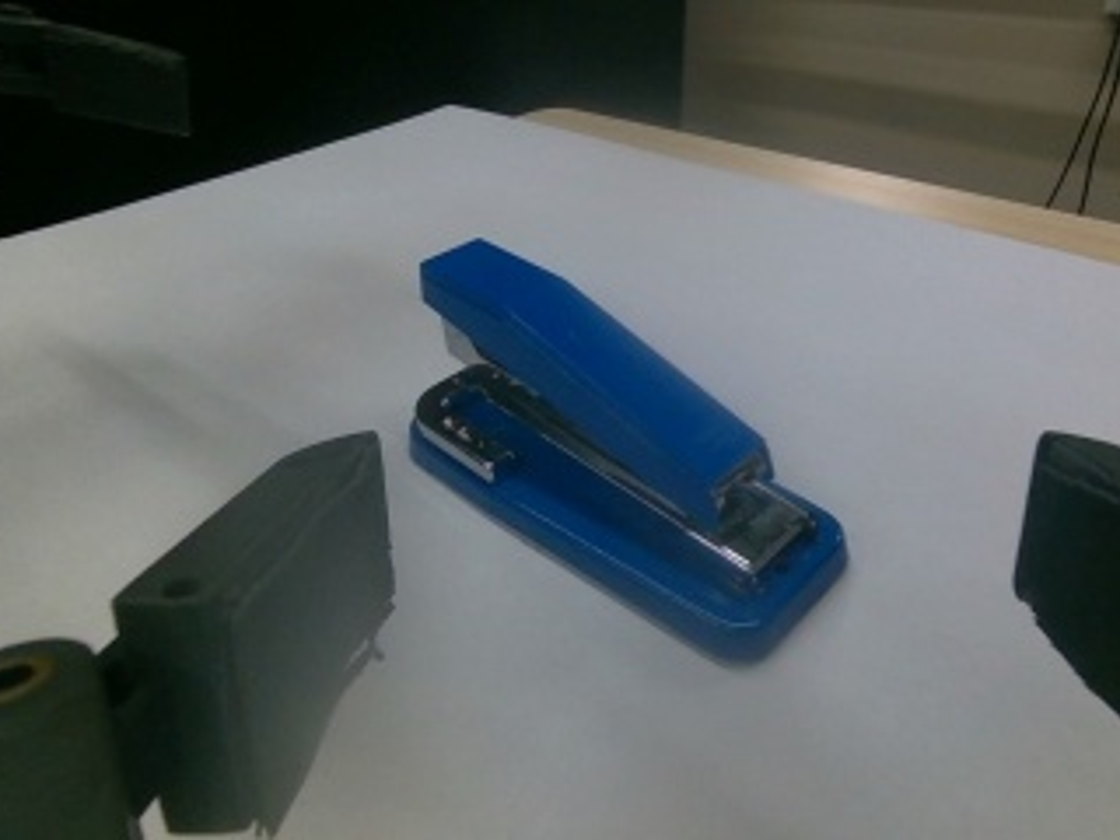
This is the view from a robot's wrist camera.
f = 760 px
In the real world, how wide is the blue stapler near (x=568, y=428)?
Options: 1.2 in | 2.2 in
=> 2.2 in
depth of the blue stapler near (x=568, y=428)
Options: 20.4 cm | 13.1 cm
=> 20.4 cm
